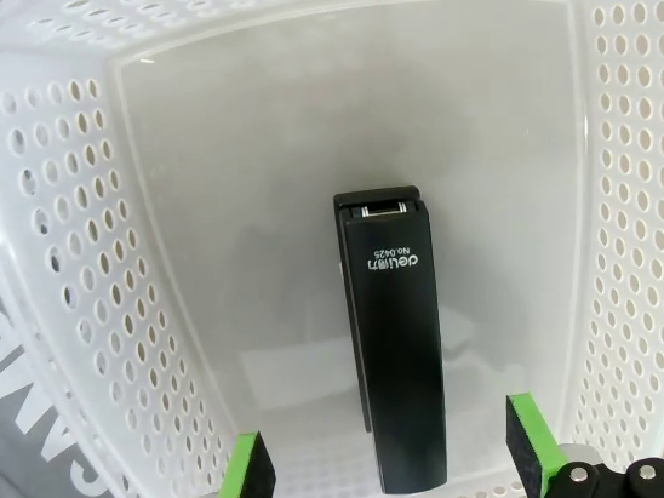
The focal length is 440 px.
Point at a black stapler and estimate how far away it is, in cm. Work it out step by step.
Position in the image: (391, 351)
Edge pixels: (354, 346), (440, 335)
Span in the image = √((440 − 354)² + (346 − 335)²) = 87 px
True span ≈ 3.0 cm
Depth = focal length × true span / span in the image = 440 × 3.0 / 87 = 15.2 cm
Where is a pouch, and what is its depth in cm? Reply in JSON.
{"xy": [40, 413], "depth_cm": 14.8}
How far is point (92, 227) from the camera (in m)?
0.125
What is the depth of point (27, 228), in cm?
9.3
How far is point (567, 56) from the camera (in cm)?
14.8
